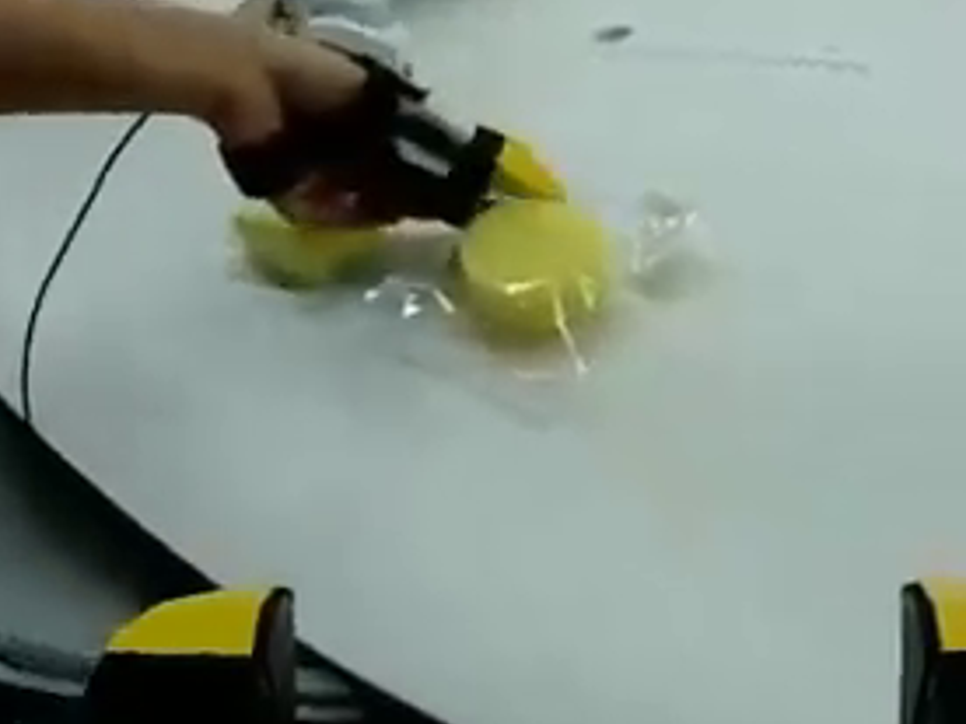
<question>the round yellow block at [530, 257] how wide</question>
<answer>about 7.7 cm</answer>
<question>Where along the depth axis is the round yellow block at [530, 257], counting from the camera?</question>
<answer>about 37.1 cm</answer>
